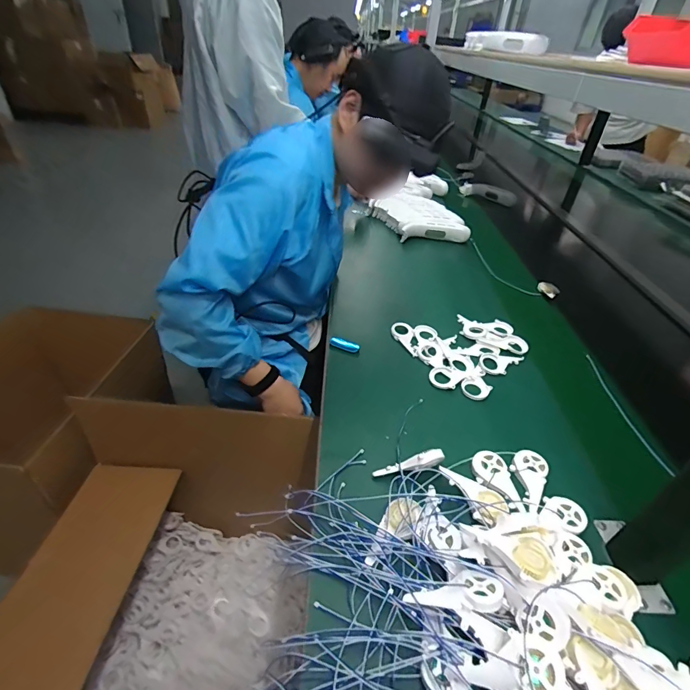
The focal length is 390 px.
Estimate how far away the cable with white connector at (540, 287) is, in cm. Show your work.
Endpoints: (468, 241), (559, 293)
Physical size: about 27.8 cm
Size in the image = sqrt((559 - 468)^2 + (293 - 241)^2) = 105 px
Distance = focal length * physical size / size in the image = 390 * 27.8 / 105 = 103.3 cm
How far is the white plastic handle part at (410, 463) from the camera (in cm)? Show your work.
Endpoints: (373, 477), (443, 454)
Physical size: about 9.8 cm
Size in the image = sqrt((443 - 373)^2 + (477 - 454)^2) = 74 px
Distance = focal length * physical size / size in the image = 390 * 9.8 / 74 = 51.6 cm
